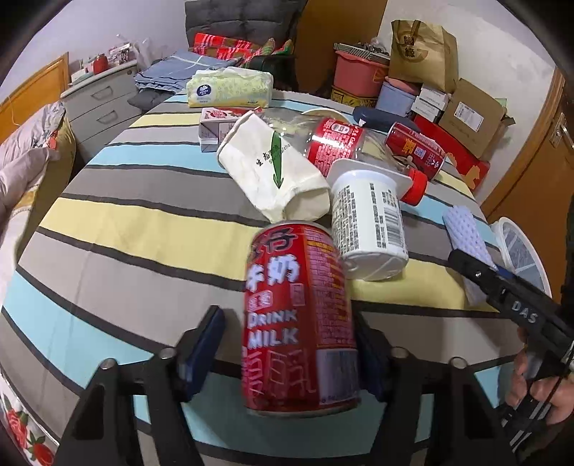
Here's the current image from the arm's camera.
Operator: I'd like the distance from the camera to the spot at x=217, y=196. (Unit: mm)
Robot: The depth is 167 millimetres.
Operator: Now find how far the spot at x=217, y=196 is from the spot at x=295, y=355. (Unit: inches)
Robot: approx 5.4 inches
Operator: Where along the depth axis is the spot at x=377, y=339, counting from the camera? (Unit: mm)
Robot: About 82 millimetres.
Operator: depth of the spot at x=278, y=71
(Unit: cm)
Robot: Roughly 59.4 centimetres.
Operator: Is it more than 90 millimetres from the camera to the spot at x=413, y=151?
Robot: yes
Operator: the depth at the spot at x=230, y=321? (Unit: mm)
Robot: Maybe 116 millimetres.
